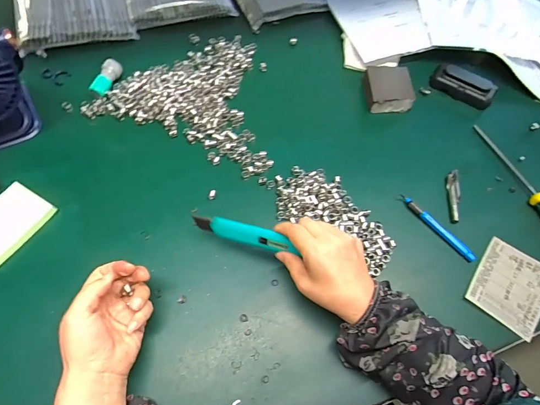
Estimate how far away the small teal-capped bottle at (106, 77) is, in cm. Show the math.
Edges: (116, 61), (97, 94)
Real size across the view ≈ 5.9 cm
Size in pixels = √((116 − 97)² + (94 − 61)²) = 38 px
Focal length ≈ 310 px
Distance = focal length × real size ÷ size in pixels = 310 × 5.9 ÷ 38 = 48.1 cm
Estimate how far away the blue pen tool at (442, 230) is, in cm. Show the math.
Edges: (402, 196), (475, 261)
Real size across the view ≈ 13.1 cm
Size in pixels = √((475 − 402)² + (261 − 196)²) = 98 px
Distance = focal length × real size ÷ size in pixels = 310 × 13.1 ÷ 98 = 41.4 cm
